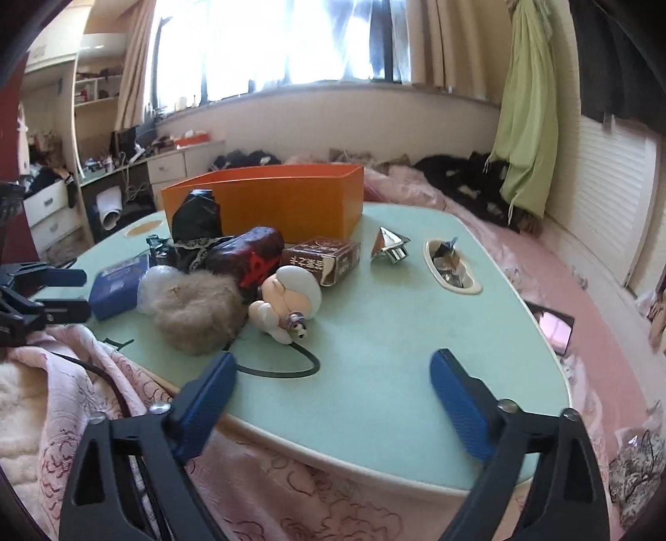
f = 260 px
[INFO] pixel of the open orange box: x=283, y=200
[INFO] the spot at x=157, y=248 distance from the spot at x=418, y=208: 0.346 m
